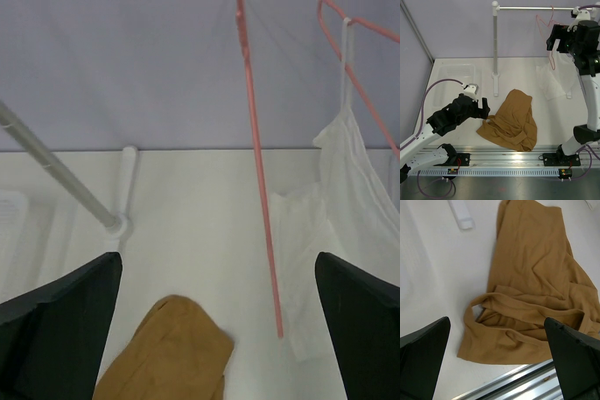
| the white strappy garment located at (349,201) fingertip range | 39 cm. |
